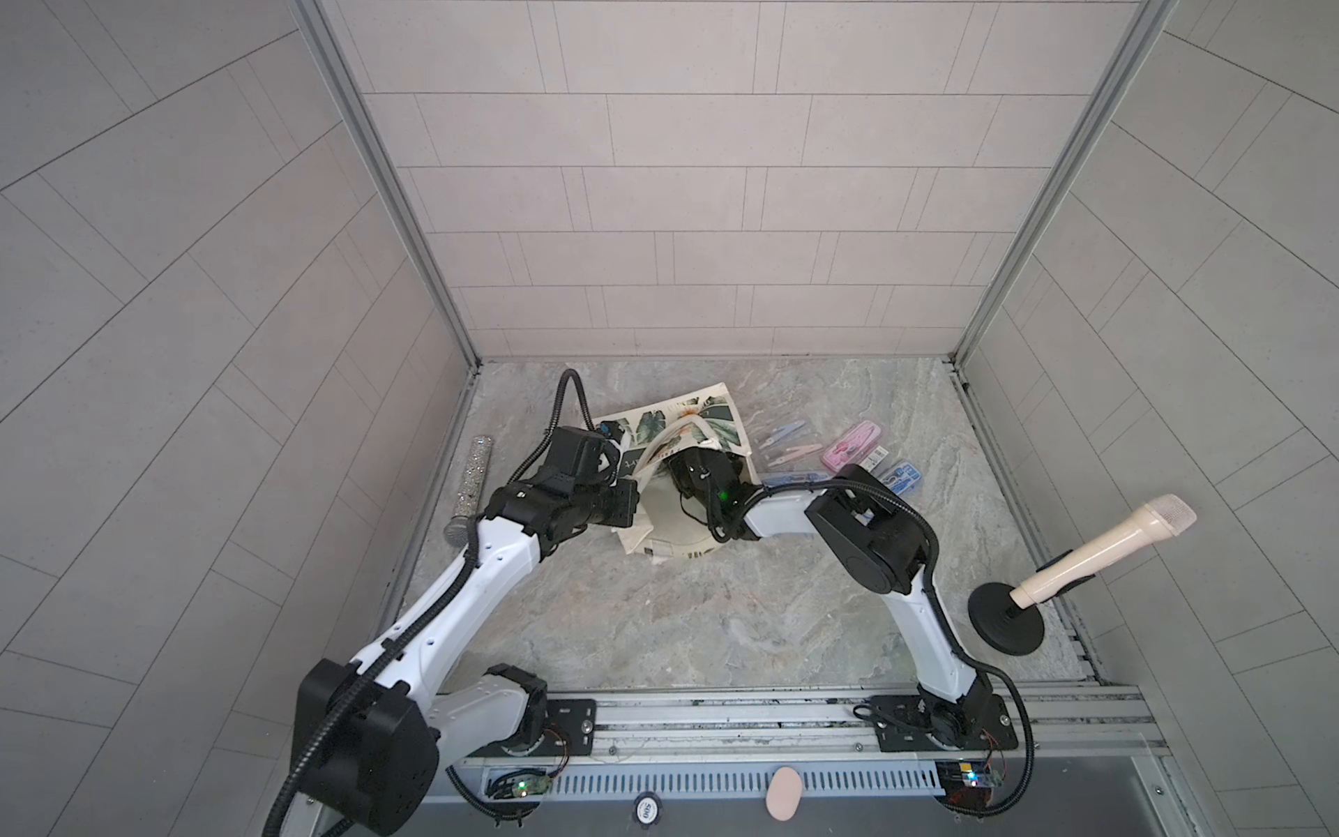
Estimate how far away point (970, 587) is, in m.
0.87
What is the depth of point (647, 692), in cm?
77.6
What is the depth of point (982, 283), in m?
1.09
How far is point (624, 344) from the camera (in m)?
1.23
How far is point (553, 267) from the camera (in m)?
1.07
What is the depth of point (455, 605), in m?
0.46
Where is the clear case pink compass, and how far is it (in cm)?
(791, 453), 103.4 cm
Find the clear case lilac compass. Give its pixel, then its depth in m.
(776, 434), 1.065 m
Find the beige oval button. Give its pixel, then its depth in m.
(785, 788), 0.675 m
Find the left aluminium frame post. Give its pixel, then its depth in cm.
(314, 19), 72.2 cm
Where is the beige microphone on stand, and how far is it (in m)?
(1171, 515), 0.609 m
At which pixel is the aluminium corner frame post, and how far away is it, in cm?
(1151, 16), 72.1 cm
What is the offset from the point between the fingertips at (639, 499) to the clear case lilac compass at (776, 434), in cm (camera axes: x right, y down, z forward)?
25.5, -8.5, 25.7
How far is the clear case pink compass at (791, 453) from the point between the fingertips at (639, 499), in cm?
36.3
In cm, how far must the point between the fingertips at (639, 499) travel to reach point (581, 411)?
18.4
